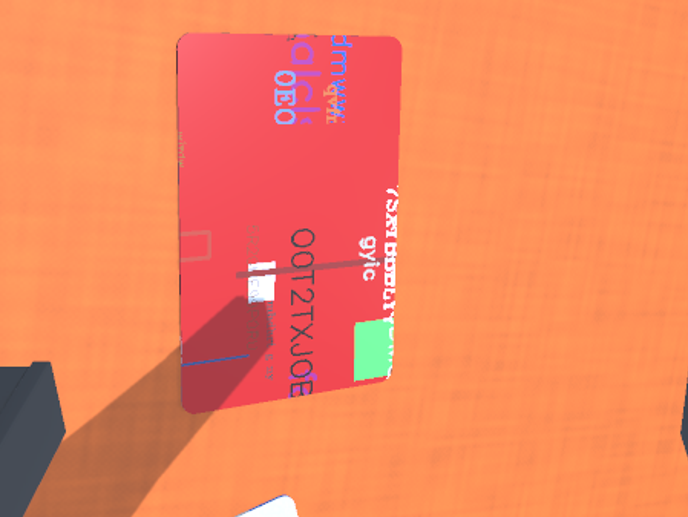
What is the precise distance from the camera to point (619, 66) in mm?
272

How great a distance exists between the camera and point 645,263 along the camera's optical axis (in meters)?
0.29

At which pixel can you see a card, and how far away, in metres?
(285, 214), 0.239 metres

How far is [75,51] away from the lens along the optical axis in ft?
0.69

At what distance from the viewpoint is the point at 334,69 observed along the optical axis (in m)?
0.23

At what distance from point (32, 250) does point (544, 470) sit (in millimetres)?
156

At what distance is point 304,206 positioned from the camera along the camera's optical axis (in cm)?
24.0

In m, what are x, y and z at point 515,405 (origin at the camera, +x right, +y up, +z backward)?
(0.047, -0.041, -0.283)

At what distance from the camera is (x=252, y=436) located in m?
0.25

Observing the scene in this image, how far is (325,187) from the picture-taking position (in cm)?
24.1

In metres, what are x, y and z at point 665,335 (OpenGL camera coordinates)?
(0.096, -0.023, -0.302)

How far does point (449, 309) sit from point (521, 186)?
37 mm

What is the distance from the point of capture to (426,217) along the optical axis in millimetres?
256
